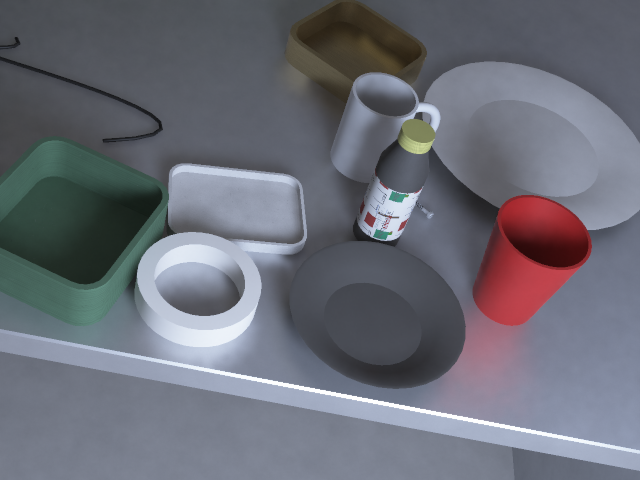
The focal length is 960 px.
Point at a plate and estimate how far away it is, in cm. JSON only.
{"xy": [377, 314], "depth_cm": 84.8}
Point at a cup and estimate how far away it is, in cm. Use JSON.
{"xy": [522, 279], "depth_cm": 82.2}
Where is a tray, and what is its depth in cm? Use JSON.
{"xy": [75, 228], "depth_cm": 83.3}
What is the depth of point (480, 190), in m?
0.975
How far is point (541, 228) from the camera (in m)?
0.876
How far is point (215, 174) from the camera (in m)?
0.914
